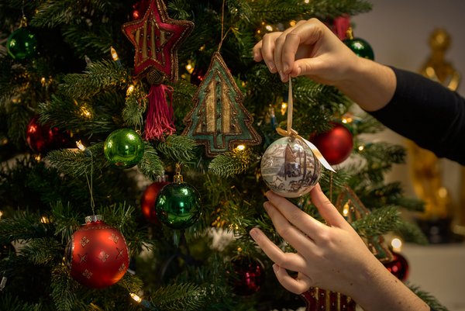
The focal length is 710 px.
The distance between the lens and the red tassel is 92 centimeters.
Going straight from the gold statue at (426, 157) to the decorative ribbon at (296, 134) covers 143 centimeters.
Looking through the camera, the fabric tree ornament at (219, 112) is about 92 centimeters away.
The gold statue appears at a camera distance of 221 centimeters.
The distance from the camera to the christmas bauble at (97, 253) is 85 centimeters.
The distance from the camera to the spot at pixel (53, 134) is 98 centimeters.
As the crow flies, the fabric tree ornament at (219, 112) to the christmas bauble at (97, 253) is 24 centimeters.
